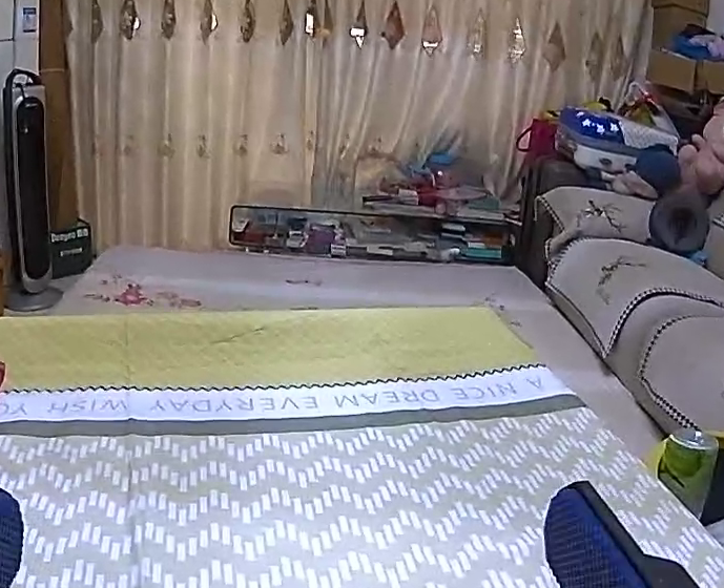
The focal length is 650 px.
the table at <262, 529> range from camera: 0.39 m
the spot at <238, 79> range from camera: 2.88 m
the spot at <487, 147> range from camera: 3.08 m
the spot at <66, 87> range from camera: 2.69 m
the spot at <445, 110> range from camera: 3.02 m
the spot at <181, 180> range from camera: 2.96 m
